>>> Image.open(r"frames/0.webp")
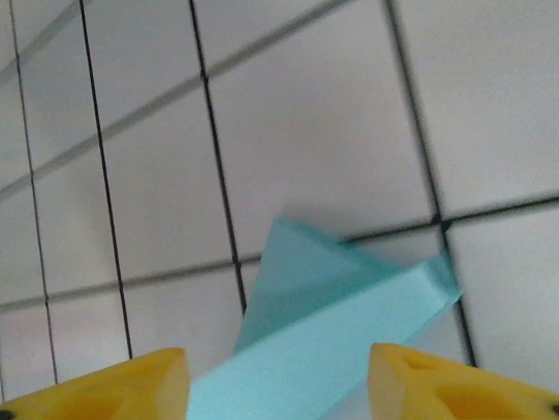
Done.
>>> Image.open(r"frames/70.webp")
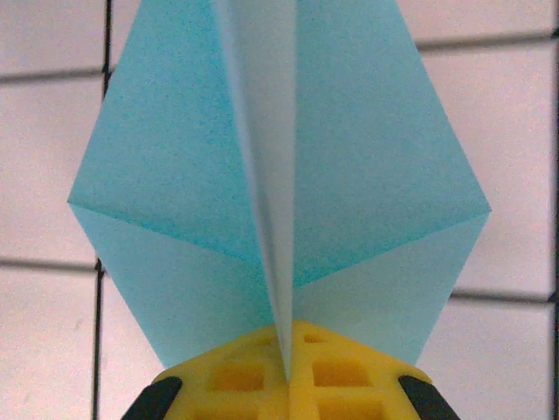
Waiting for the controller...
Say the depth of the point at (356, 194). Approx. 8.1 centimeters
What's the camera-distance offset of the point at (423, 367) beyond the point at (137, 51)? Approx. 4.5 centimeters
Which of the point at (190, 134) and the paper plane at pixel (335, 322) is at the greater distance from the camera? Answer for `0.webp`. The point at (190, 134)
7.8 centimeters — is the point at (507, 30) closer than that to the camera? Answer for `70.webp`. No
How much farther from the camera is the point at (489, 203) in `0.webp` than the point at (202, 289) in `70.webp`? 5.6 centimeters
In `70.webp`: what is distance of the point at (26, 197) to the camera Approx. 18.3 centimeters
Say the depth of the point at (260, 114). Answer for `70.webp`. Approx. 9.2 centimeters
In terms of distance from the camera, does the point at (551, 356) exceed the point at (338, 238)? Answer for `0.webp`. No
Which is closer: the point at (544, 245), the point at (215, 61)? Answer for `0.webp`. The point at (544, 245)
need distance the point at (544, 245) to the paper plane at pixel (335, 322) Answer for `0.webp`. Approx. 7.8 centimeters
